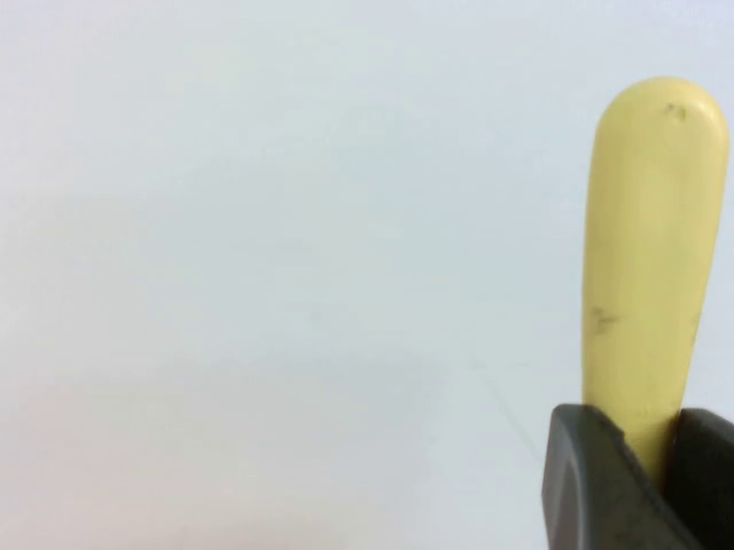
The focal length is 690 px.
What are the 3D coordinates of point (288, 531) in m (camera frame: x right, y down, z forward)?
(-0.030, 0.101, 0.286)

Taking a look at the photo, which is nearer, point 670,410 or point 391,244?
point 670,410

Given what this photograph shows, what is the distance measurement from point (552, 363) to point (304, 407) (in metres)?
0.127

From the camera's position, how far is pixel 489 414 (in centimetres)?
32.5

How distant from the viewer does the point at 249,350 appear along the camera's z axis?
9.85 inches

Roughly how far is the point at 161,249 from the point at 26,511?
10.1cm

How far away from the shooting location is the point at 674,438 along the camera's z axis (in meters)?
0.109

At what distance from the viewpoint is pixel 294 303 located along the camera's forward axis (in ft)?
0.835

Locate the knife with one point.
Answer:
(649, 275)

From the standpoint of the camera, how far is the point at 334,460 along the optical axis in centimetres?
28.8

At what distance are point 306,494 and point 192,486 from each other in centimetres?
5.1

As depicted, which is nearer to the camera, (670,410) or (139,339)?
(670,410)

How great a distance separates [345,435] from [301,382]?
0.037 metres

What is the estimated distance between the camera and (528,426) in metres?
0.334

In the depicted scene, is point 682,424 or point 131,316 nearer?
point 682,424

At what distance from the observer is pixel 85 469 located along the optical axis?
24.1cm

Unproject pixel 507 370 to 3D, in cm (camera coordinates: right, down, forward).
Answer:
(6.7, 4.0, 32.1)

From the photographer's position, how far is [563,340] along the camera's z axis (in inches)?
12.88
